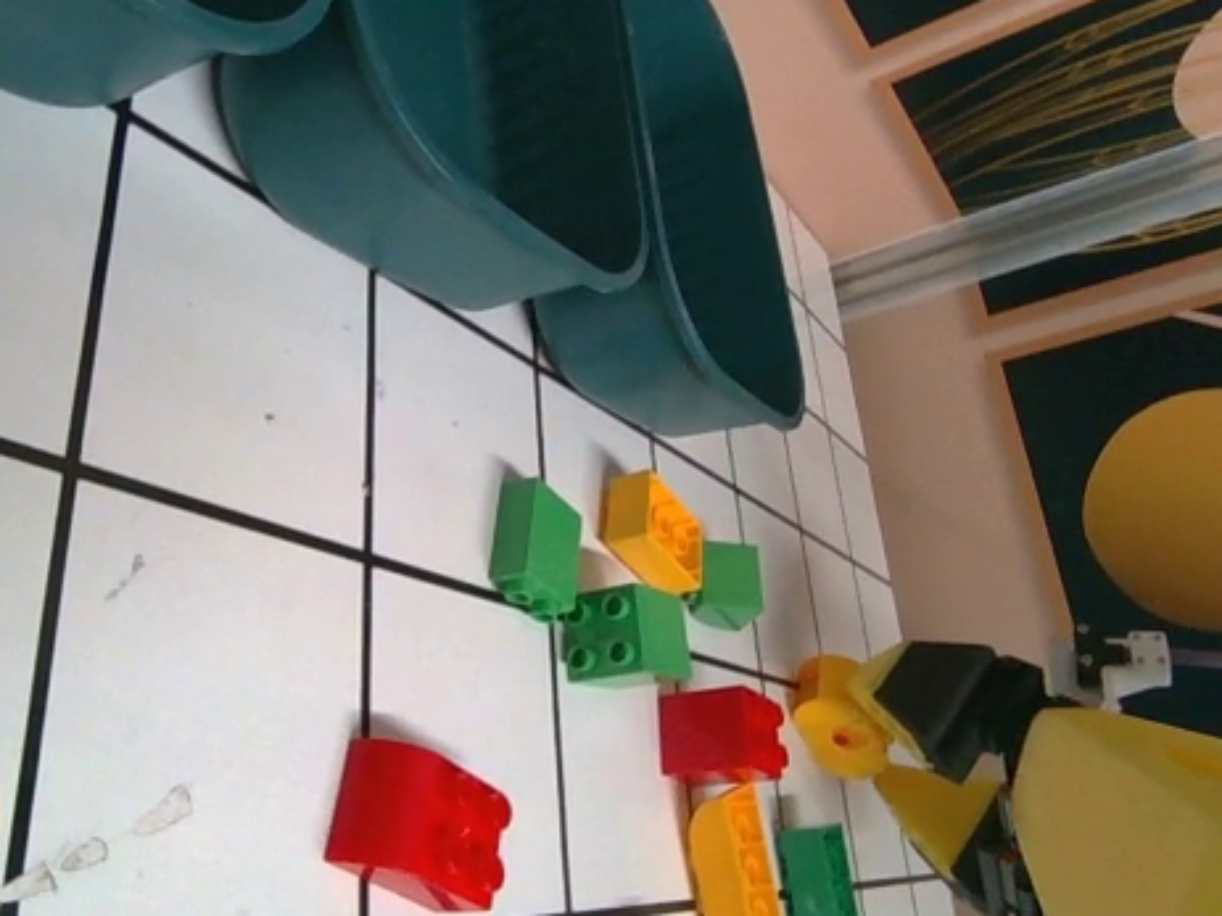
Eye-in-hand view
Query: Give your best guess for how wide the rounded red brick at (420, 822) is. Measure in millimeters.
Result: 34 mm
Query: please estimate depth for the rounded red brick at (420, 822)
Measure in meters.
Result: 0.269 m
